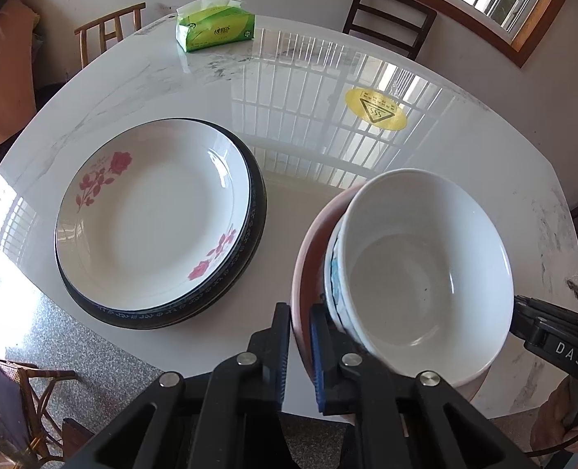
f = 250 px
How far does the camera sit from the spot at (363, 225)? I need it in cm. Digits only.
13.3

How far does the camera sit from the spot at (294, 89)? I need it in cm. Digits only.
30.6

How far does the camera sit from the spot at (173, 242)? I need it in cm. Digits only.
18.1

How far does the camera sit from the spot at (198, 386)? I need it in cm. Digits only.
6.8

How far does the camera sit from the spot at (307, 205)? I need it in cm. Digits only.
22.7

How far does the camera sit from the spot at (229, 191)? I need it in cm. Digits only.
19.1

